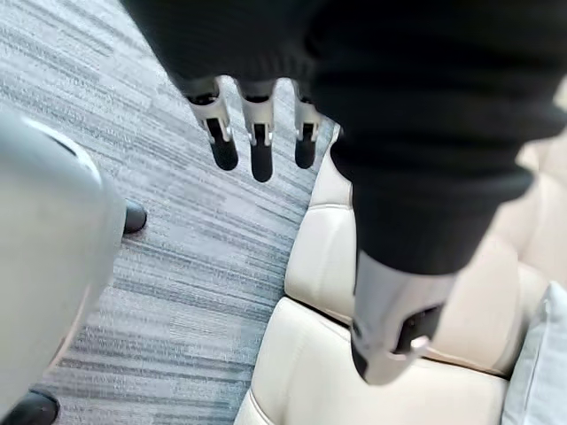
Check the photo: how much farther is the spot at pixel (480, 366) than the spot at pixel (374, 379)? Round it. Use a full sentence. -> The front-to-back separation from the spot at pixel (374, 379) back to the spot at pixel (480, 366) is 12 inches.
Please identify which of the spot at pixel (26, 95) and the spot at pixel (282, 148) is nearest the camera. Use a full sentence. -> Comparing how far the spot at pixel (26, 95) and the spot at pixel (282, 148) are from the camera, the nearer is the spot at pixel (26, 95).
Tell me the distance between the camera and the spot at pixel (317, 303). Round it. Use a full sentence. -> The range from the camera to the spot at pixel (317, 303) is 18 inches.
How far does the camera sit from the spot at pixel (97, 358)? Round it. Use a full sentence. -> Relative to the camera, the spot at pixel (97, 358) sits at a depth of 19 inches.
